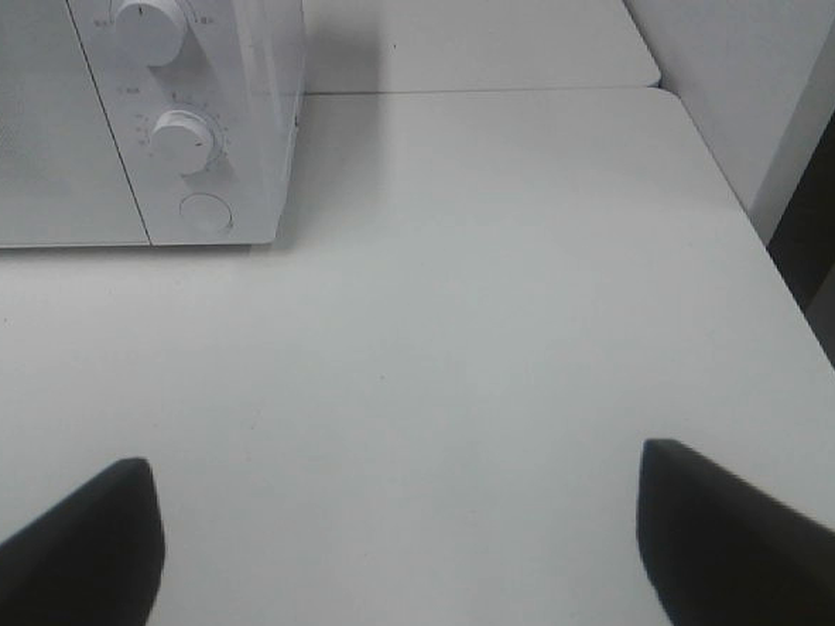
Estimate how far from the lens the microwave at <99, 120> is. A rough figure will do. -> 455 mm
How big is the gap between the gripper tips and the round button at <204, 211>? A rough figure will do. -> 416 mm
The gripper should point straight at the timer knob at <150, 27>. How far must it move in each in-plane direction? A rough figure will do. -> 125 mm to the left; 80 mm up
